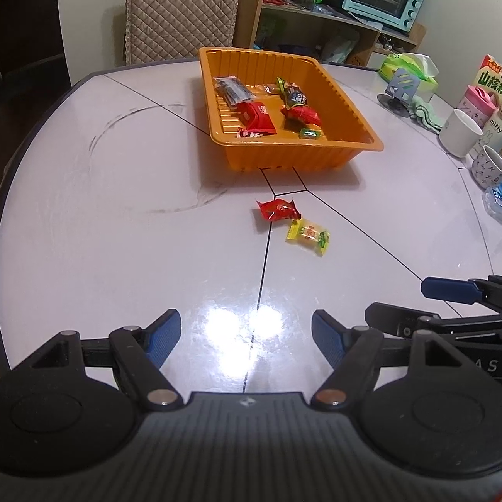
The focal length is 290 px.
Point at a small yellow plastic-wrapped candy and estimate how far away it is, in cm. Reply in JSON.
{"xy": [302, 229], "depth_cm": 30.3}
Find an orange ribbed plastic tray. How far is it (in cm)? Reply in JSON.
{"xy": [350, 134], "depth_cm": 36.8}
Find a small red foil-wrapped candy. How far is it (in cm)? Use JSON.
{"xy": [277, 209], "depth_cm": 29.6}
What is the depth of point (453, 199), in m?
0.408
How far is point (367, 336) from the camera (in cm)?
9.1
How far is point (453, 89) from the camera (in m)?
0.948
